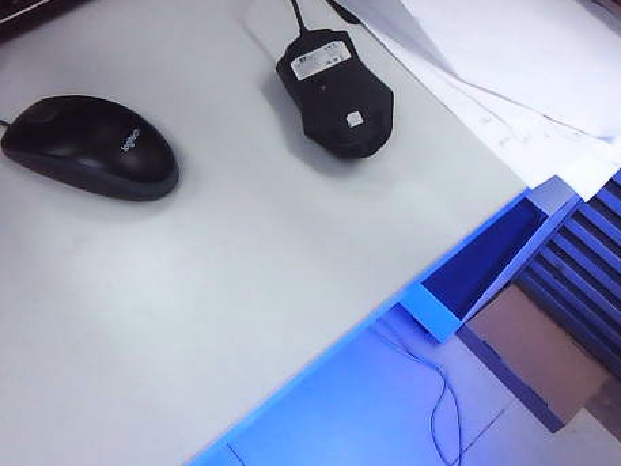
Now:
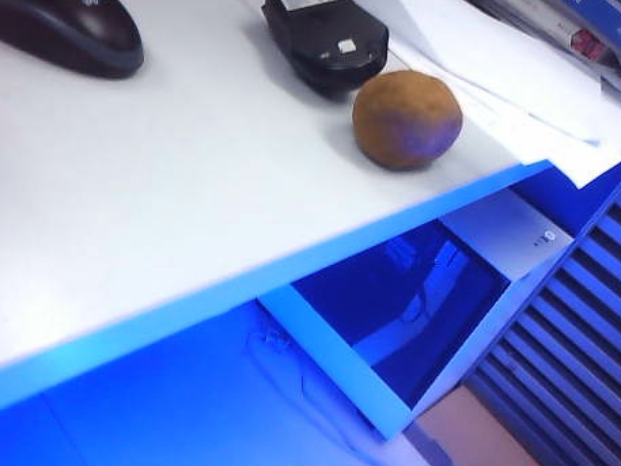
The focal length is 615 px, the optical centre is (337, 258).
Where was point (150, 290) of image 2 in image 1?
[211, 422]
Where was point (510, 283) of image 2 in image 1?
[547, 216]
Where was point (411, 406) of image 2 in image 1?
[461, 317]
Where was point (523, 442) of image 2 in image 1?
[571, 332]
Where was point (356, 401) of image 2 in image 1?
[410, 310]
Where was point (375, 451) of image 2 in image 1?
[431, 354]
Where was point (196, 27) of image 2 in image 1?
[220, 102]
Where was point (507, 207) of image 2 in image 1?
hidden
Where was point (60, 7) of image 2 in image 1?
[105, 153]
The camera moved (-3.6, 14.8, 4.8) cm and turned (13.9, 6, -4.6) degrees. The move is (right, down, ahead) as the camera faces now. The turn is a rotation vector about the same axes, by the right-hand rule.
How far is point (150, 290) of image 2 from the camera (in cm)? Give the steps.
Match in image 1: (211, 422)
Lens distortion: small
With the camera's turn undone = (211, 422) rotated by (-13.9, -6, 4.6) degrees = (104, 589)
Disparity in y = 589 - 290 = 299 px
Pixels from centre = 589 - 258 = 331 px
Depth = (focal length * move down - pixels from centre * move ahead) / disparity = (615 * 14.8 - 331 * 4.8) / 299 = (9102 - 1588.8) / 299 = 7513.2 / 299 = 25.1 cm
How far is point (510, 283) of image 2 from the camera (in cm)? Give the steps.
Match in image 1: (547, 216)
Lens distortion: small
With the camera's turn undone = (547, 216) rotated by (-13.9, -6, 4.6) degrees = (476, 380)
Disparity in y = 380 - 283 = 97 px
Pixels from centre = 380 - 258 = 122 px
Depth = (focal length * move down - pixels from centre * move ahead) / disparity = (615 * 14.8 - 122 * 4.8) / 97 = (9102 - 585.6) / 97 = 8516.4 / 97 = 87.8 cm
